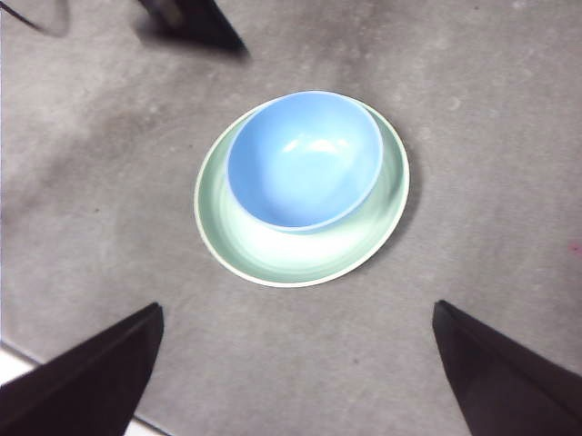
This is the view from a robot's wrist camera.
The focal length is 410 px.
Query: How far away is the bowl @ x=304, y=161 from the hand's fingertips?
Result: 30.0 cm from the fingertips.
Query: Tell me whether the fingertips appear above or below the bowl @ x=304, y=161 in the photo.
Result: The fingertips appear below the bowl @ x=304, y=161 in the photo.
